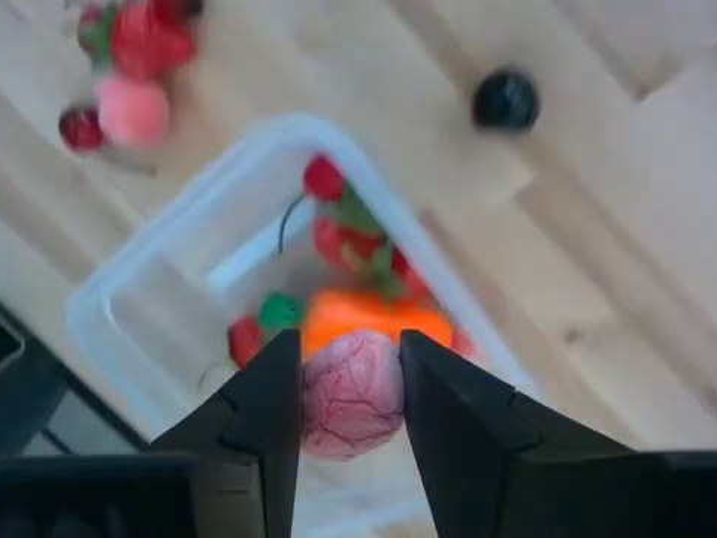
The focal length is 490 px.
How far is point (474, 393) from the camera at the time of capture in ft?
0.248

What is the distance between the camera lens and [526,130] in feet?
0.676

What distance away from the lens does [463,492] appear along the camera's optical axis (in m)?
0.074

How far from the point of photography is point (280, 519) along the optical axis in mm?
70

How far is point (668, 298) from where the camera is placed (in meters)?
0.222

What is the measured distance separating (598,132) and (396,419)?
6.24 inches

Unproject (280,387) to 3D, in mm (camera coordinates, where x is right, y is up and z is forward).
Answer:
(-12, -19, 75)

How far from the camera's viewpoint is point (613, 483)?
0.147ft

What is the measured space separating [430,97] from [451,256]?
0.074 m

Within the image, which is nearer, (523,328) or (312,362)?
(312,362)

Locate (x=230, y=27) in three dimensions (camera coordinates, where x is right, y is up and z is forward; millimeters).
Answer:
(-59, 111, 217)

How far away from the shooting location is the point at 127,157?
0.252 meters

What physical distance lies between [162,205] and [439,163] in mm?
150

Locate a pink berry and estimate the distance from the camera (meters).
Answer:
(354, 392), 0.097 meters

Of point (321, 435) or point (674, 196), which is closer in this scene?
point (321, 435)

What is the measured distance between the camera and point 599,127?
200 mm

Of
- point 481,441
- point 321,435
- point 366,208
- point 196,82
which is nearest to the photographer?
point 481,441

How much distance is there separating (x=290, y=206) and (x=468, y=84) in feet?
0.325
